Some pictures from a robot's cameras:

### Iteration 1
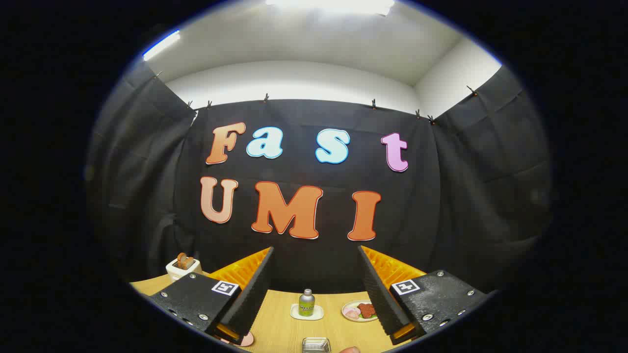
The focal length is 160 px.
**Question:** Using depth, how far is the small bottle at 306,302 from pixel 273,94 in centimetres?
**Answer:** 154.7


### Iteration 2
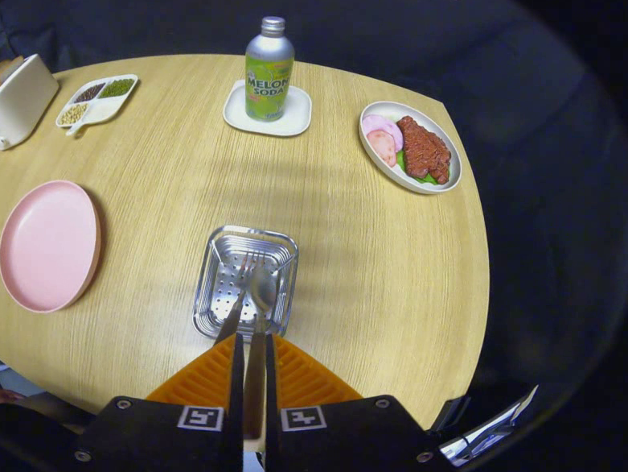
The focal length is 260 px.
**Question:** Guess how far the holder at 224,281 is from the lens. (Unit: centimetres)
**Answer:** 26.7

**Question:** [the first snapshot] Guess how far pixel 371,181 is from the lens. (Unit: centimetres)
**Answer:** 83.3

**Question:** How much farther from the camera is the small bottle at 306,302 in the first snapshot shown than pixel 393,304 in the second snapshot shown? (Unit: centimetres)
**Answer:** 8.9

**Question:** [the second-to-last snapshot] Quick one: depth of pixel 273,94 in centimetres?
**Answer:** 111.2

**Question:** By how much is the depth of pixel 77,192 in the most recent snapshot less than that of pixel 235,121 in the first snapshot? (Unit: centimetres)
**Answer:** 67.4

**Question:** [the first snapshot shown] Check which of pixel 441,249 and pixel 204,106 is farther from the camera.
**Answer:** pixel 204,106

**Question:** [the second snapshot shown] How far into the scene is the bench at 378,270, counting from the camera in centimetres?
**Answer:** 33.5

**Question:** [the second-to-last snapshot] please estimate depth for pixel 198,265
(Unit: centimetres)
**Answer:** 49.3

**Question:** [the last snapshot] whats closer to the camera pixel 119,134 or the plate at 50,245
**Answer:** plate at 50,245

